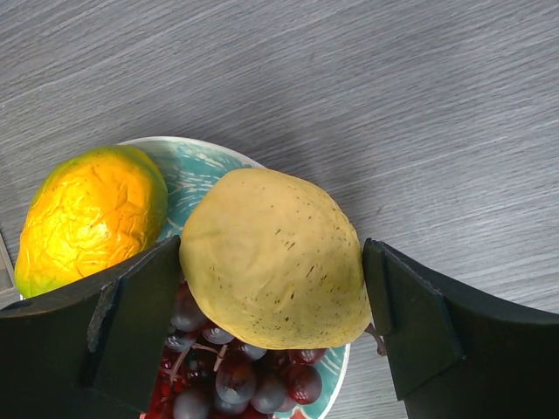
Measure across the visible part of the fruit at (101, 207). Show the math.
Physical size ≈ 7.7 cm
Edges: (20, 242), (164, 181)
Size in the image = √((164 - 20)² + (242 - 181)²) = 156 px
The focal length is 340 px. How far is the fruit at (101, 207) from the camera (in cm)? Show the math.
Distance = focal length × physical size / size in the image = 340 × 7.7 / 156 = 16.8 cm
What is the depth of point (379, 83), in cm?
19.4
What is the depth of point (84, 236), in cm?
15.7
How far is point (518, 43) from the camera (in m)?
0.179
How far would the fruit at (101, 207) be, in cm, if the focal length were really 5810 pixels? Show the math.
Distance = focal length × physical size / size in the image = 5810 × 7.7 / 156 = 286.8 cm
